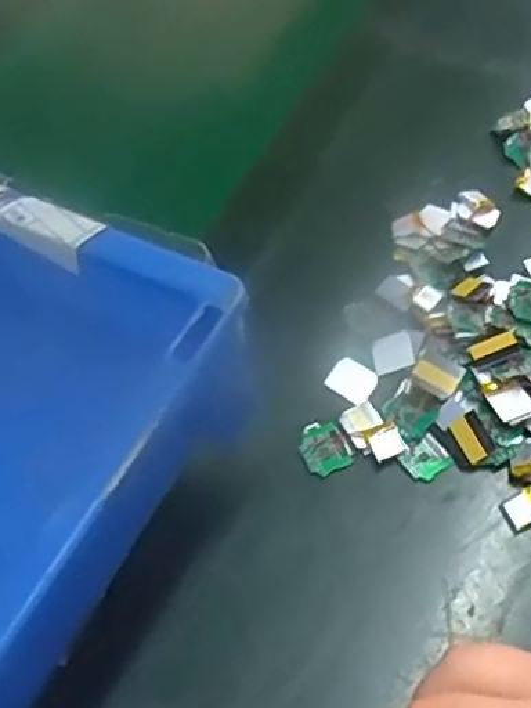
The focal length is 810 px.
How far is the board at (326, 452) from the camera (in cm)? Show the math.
Edge pixels: (311, 423), (336, 471)
Physical span ≈ 2.5 cm
Span in the image = √((336 - 311)² + (471 - 423)²) = 54 px
Distance = focal length × physical span / span in the image = 810 × 2.5 / 54 = 37.5 cm
